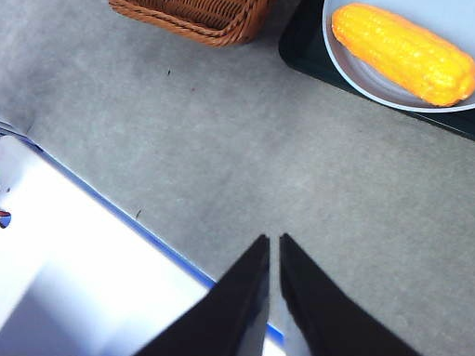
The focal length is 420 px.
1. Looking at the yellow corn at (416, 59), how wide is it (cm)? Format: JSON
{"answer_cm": 4}
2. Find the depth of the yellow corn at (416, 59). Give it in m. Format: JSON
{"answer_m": 0.31}
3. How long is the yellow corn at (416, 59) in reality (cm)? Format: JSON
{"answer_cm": 13}
